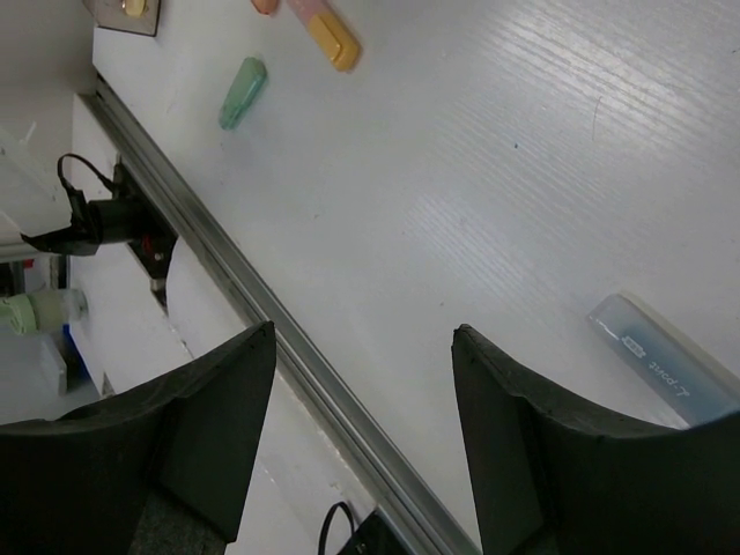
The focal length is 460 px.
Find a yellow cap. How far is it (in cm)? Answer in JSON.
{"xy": [340, 46], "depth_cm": 32.9}
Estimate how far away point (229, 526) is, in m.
0.106
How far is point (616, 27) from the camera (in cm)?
22.3
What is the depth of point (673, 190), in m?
0.220
